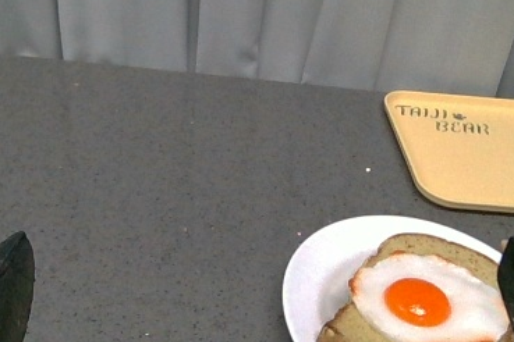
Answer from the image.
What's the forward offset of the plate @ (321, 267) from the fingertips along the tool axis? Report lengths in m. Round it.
~0.25 m.
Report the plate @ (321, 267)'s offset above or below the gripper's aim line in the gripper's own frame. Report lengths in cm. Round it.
Down: 23 cm.
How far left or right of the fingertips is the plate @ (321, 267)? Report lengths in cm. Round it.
Right: 8 cm.
